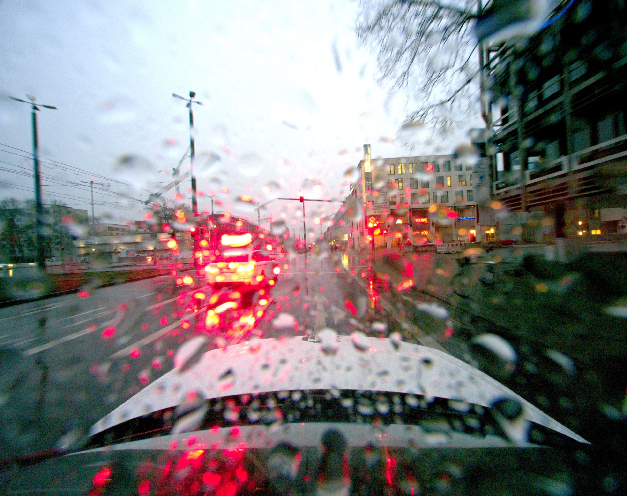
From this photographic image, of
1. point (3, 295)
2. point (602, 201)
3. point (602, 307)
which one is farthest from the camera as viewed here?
point (602, 201)

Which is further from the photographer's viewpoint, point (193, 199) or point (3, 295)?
point (193, 199)

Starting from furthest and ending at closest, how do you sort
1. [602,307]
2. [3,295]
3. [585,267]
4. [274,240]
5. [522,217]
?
1. [522,217]
2. [274,240]
3. [3,295]
4. [585,267]
5. [602,307]

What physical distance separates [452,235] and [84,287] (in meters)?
28.2

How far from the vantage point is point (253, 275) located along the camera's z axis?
26.1 feet

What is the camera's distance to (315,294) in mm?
7512

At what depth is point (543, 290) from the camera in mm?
6275

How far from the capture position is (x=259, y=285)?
8.01 m

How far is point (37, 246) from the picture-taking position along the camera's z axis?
1973cm

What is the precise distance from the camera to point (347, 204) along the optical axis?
67.6ft

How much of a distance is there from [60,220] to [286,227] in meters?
33.4

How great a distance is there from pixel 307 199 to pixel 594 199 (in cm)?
1792

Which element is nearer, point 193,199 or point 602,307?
point 602,307

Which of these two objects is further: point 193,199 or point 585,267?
point 193,199

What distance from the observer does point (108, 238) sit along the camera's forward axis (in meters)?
78.1

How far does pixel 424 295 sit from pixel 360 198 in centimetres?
1450

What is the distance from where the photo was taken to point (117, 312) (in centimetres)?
594

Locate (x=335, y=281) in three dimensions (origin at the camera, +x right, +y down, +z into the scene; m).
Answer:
(5.09, 9.60, 66.23)

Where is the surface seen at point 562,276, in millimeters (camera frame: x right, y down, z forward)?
(7505, 901, 7201)

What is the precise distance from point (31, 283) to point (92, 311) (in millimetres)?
10985

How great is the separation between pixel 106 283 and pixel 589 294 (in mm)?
16711

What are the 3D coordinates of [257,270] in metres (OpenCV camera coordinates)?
(-2.09, 0.83, 8.15)

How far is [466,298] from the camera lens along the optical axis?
20.6ft
